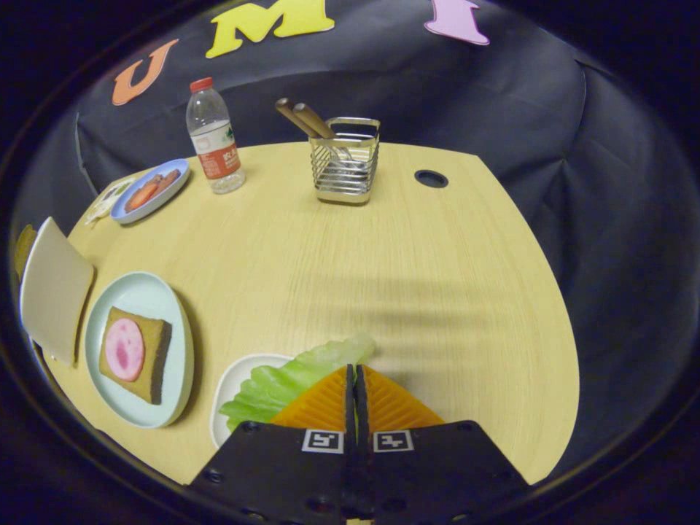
<question>Checking: how far is the spot at (340, 251) from my camera right now? I need it in centimeters. Reply in plain English.</question>
<answer>About 25.4cm from the camera.</answer>
<question>how far away is the table @ (397, 276) from the camera in this shot
I need it in centimeters. Reply in plain English.</question>
<answer>About 23.1cm from the camera.</answer>
<question>Does the spot at (462, 178) lie beyond 20cm of the camera? Answer yes or no.</question>
<answer>Yes</answer>
<question>Does the camera see the spot at (246, 162) from a shorter distance than the spot at (478, 299)? Answer yes or no.</question>
<answer>No</answer>
<question>From this vantage point, how far off is the spot at (298, 281)? I need it in centimeters. Reply in plain English.</question>
<answer>It's 22.7cm away.</answer>
<question>depth from camera for the spot at (545, 311)
I need it in centimeters. Reply in plain English.</question>
<answer>The spot at (545, 311) sits about 19.7cm away.</answer>
<question>How far apart are the table @ (397, 276) and the spot at (478, 299) in real space, point to point? I need it in centimeters. Reply in plain English.</question>
<answer>It's about 9.1cm.</answer>
